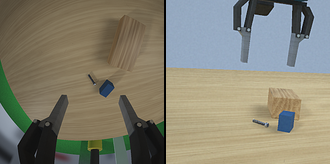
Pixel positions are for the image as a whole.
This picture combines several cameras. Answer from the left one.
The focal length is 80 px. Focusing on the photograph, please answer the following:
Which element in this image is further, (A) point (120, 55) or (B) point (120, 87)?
(B) point (120, 87)

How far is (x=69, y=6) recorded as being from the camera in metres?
0.129

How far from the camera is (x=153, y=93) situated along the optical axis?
0.605ft

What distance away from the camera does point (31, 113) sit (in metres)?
0.311

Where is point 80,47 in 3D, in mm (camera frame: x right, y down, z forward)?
(-6, -76, 169)

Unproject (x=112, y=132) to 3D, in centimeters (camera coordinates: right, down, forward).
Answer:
(12.4, 21.9, 28.4)

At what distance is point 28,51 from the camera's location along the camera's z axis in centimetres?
18.9

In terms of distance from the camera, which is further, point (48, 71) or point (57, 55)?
point (48, 71)

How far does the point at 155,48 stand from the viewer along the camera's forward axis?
0.131m

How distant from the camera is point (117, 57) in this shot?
0.423ft

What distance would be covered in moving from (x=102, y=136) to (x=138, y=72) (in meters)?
0.318

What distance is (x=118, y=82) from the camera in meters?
0.189

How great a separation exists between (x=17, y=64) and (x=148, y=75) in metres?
0.412

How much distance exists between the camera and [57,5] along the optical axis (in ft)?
0.422

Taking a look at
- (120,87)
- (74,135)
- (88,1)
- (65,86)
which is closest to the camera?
(88,1)

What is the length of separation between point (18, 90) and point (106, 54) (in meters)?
0.346

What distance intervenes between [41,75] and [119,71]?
20.8cm
